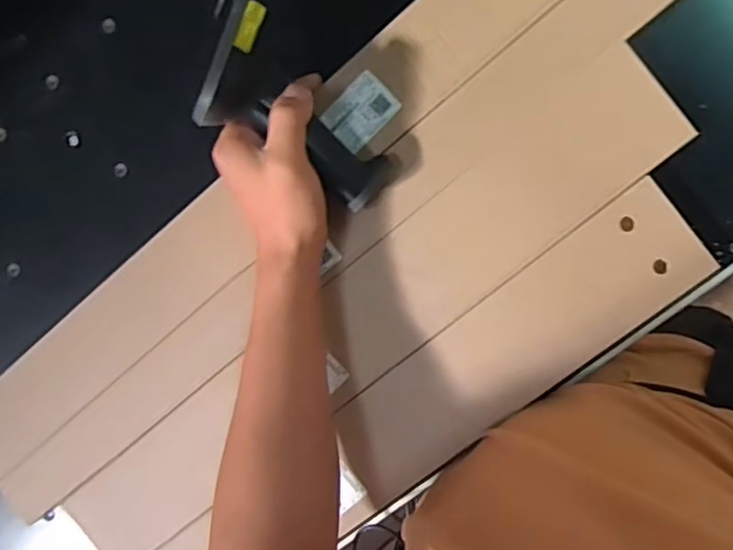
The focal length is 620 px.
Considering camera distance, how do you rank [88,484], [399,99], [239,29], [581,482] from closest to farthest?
[581,482], [239,29], [399,99], [88,484]

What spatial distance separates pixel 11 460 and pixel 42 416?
0.056m

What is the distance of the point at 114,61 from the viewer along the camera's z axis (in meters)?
0.558

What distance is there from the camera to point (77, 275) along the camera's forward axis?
0.604 m

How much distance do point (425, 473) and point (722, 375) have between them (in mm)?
255

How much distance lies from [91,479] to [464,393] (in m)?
0.357

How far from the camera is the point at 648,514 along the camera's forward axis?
0.308 metres

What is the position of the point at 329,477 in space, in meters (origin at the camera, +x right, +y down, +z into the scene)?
(-0.025, 0.146, 0.453)

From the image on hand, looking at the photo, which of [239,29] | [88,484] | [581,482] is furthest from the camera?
[88,484]

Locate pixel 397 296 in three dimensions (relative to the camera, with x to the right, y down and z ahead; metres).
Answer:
(0.026, 0.018, 0.493)

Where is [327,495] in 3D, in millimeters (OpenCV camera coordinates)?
(-26, 157, 450)

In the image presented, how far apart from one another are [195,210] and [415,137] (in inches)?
7.55

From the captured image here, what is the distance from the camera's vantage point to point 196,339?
559mm

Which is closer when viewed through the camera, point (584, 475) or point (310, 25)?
point (584, 475)

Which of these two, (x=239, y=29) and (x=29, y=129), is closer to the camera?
(x=239, y=29)

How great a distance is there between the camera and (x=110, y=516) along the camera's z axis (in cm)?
59.8

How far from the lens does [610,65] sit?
1.427 ft

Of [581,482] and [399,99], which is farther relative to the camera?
[399,99]

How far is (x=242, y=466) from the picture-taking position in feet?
1.440

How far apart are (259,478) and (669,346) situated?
36.1cm

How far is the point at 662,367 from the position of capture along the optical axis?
50.2cm

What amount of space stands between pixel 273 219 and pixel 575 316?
0.763ft

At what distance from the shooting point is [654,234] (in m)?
0.439
